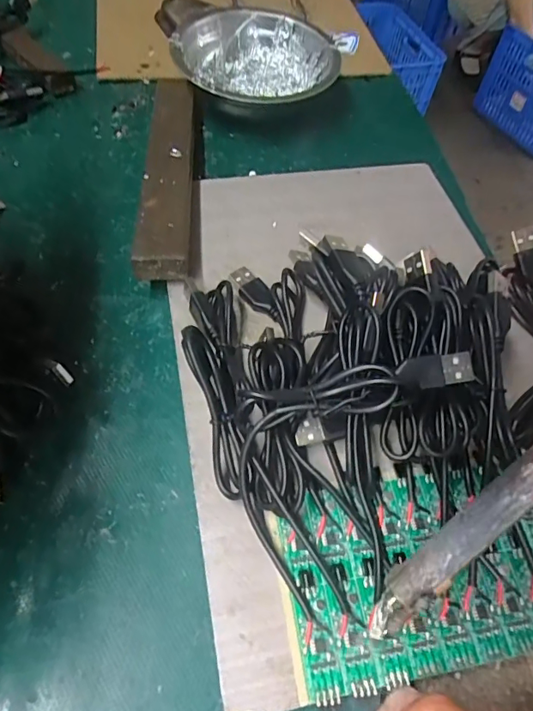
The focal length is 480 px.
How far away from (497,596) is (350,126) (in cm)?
33.1

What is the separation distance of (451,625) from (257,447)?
10.6cm

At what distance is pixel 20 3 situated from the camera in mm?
399

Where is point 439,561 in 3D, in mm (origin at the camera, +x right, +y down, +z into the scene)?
(57, 68, 157)

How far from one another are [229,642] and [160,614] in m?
0.032

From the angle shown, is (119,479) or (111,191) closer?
(119,479)

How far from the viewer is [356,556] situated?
20.3cm

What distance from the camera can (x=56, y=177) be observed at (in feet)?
1.070

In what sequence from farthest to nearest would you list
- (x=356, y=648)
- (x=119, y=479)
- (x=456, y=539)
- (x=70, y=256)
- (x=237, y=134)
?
(x=237, y=134)
(x=70, y=256)
(x=119, y=479)
(x=356, y=648)
(x=456, y=539)

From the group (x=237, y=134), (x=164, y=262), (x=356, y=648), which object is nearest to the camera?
(x=356, y=648)

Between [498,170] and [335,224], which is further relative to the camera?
[498,170]

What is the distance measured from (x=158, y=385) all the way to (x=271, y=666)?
0.452 feet

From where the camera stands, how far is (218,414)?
0.209 m

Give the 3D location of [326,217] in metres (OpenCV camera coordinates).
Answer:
(0.040, -0.091, 0.316)

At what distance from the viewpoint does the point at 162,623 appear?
0.633ft

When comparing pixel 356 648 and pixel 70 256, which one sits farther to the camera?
pixel 70 256

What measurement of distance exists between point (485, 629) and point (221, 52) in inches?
16.38

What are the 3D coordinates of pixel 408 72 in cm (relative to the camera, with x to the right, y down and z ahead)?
(30.0, -60.0, 102.0)

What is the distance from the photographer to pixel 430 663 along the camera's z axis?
0.183 metres

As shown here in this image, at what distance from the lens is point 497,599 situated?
19.6 centimetres

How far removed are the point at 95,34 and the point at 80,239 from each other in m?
0.252

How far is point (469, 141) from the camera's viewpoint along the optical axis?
3.875 ft

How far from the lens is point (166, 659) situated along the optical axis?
0.612ft
